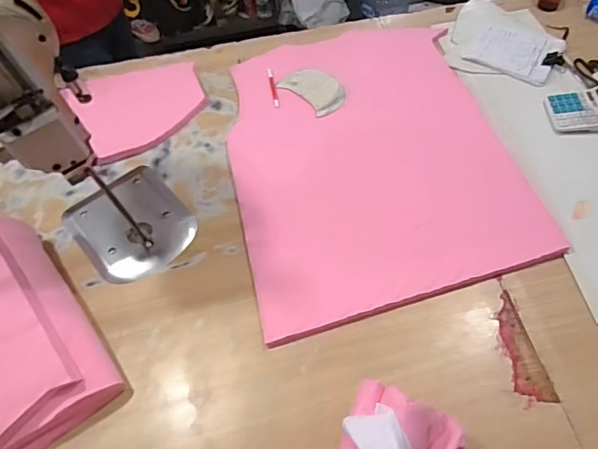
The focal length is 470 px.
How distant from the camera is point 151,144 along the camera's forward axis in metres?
1.149

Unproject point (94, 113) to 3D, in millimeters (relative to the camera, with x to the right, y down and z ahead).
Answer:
(-474, -263, 1181)

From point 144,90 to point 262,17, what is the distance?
147.0 cm

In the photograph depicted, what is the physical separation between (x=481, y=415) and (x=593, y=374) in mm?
199

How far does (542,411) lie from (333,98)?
79.7 centimetres

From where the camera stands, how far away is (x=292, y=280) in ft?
2.828

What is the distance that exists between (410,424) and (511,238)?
0.433 metres

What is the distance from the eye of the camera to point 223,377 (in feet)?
2.614

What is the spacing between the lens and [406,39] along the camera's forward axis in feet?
4.097

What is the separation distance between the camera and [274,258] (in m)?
0.892

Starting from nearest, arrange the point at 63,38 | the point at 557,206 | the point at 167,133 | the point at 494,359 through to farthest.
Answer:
the point at 494,359
the point at 557,206
the point at 167,133
the point at 63,38

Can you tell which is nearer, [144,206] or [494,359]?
[494,359]

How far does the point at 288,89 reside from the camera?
1.170 m

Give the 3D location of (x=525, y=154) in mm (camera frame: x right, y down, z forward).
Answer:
(496, -153, 969)

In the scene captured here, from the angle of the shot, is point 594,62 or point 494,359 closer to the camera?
point 494,359

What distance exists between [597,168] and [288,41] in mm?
874

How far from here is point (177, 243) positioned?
971 millimetres

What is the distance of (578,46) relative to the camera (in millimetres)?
1188

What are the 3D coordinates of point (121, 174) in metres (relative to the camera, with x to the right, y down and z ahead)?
(-0.382, -0.112, 1.094)

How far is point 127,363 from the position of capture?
2.742 feet

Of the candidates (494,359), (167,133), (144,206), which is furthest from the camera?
(167,133)

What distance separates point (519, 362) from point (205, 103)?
917mm

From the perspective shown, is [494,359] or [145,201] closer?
[494,359]
